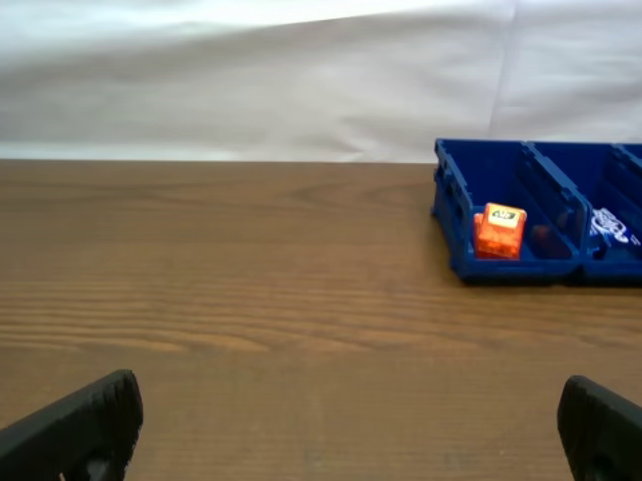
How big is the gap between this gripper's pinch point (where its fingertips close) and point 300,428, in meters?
0.190

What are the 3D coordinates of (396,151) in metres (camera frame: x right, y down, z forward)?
(0.105, -0.122, 0.594)

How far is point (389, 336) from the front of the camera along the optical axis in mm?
332

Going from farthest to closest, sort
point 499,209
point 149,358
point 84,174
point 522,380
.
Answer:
point 84,174
point 499,209
point 149,358
point 522,380

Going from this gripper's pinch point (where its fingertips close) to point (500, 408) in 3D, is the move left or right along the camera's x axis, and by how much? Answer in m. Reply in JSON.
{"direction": "right", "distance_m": 0.113}

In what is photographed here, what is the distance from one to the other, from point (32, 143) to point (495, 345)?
640 mm

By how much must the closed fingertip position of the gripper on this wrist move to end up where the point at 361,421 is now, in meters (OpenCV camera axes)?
(0.021, 0.078, 0.175)

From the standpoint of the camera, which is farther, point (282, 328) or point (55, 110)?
point (55, 110)

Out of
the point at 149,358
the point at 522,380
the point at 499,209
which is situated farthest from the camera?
the point at 499,209

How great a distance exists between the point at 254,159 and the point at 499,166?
1.055 feet

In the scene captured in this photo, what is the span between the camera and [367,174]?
0.580 m

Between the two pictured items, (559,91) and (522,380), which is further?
(559,91)

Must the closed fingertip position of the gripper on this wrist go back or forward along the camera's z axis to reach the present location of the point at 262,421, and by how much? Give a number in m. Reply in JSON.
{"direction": "forward", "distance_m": 0.177}

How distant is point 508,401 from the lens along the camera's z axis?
0.281 meters

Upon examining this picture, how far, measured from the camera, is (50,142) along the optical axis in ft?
2.003

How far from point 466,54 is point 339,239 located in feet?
0.934

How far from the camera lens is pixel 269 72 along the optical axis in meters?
0.541

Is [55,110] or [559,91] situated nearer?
[559,91]

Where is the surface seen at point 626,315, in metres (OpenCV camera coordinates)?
(0.256, 0.063, 0.348)

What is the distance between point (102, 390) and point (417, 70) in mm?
529

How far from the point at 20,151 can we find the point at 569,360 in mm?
707

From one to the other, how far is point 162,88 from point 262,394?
432mm

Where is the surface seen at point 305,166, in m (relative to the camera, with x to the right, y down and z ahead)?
(-0.020, -0.102, 0.600)

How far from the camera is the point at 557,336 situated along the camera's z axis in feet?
1.082

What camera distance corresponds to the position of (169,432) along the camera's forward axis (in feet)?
0.877

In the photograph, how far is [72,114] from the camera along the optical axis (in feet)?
1.923

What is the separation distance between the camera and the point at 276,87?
0.551m
